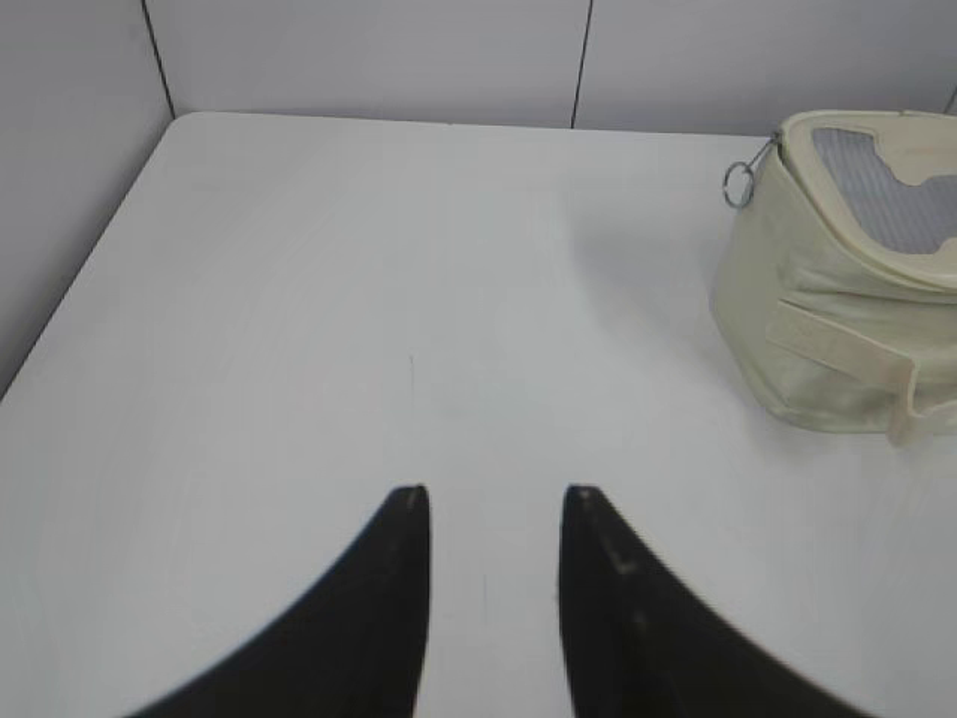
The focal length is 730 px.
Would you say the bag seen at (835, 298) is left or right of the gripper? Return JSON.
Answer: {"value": "right"}
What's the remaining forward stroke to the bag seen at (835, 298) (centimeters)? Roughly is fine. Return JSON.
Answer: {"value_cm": 30}
